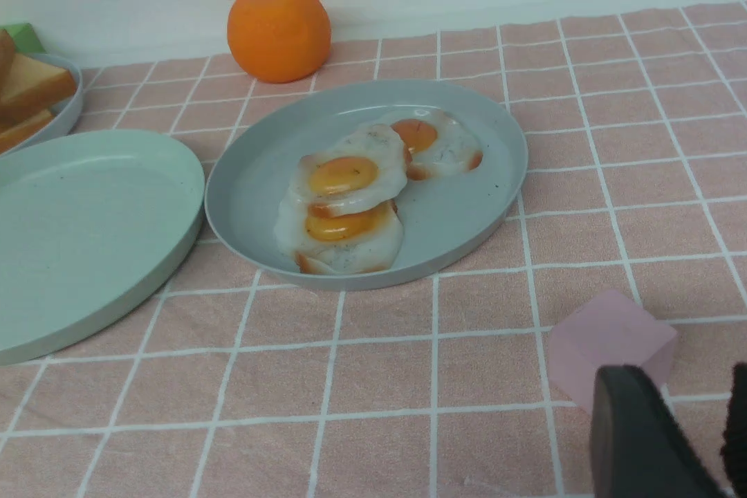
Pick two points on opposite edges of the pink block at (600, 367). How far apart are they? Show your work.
Real size ~ 4.6 cm
Endpoints: (575, 402), (644, 309)
Apparent size = sqrt((644 - 575)**2 + (402 - 309)**2) = 116 px
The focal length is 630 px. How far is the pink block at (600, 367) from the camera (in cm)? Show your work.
Depth = focal length * real size / apparent size = 630 * 4.6 / 116 = 25.0 cm
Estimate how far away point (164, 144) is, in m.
0.41
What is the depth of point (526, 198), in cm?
35.5
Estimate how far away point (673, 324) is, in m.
0.28
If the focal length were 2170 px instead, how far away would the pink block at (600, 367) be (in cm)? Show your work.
Depth = focal length * real size / apparent size = 2170 * 4.6 / 116 = 86.1 cm
